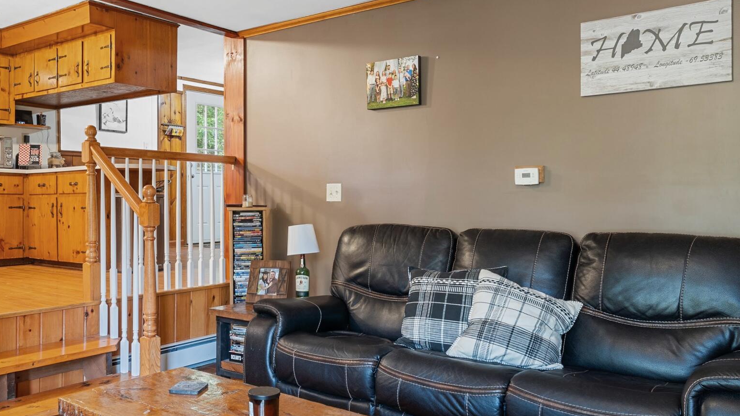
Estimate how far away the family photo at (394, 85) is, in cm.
368.0
